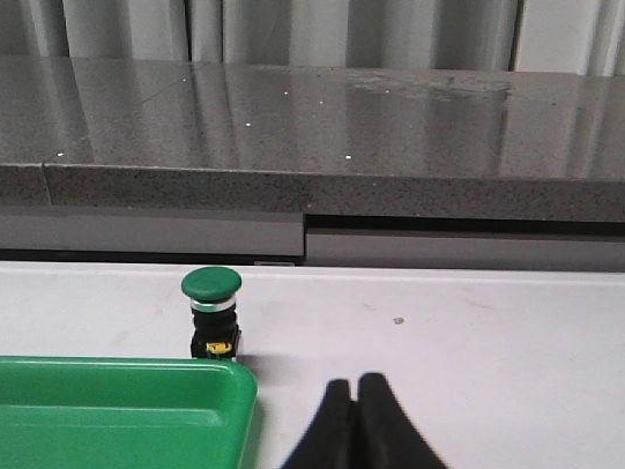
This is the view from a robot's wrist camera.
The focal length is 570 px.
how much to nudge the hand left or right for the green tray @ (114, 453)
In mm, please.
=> Should be 144 mm left.
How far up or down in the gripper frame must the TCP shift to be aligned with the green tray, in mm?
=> Jog 154 mm down.
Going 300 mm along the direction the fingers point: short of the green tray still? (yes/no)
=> no
